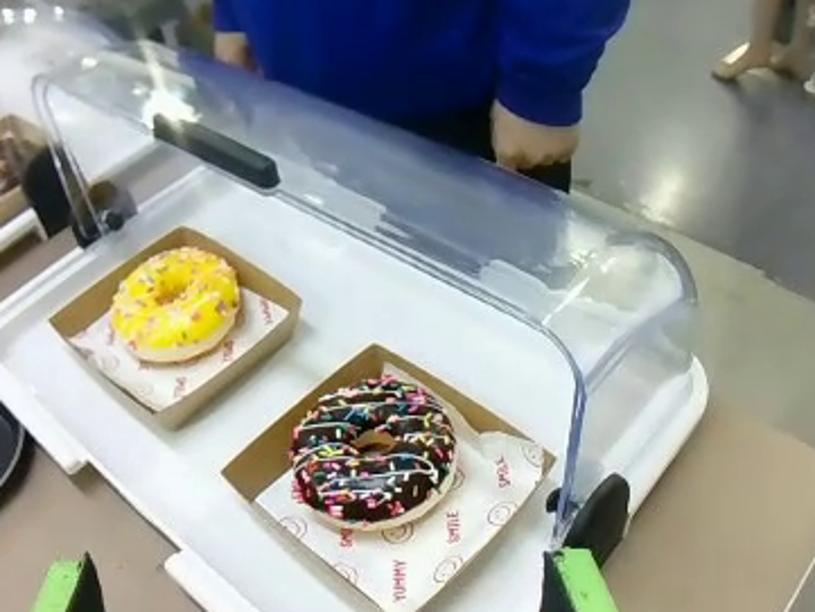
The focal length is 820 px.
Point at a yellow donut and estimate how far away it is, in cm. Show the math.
Pixel: (179, 299)
Edges: (133, 349), (223, 260)
Apparent size = sqrt((223 - 133)**2 + (349 - 260)**2) = 127 px
Physical size ~ 9.0 cm
Depth = focal length * physical size / apparent size = 820 * 9.0 / 127 = 58.1 cm
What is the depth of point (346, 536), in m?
0.445
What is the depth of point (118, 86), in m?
0.502
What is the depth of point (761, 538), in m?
0.420
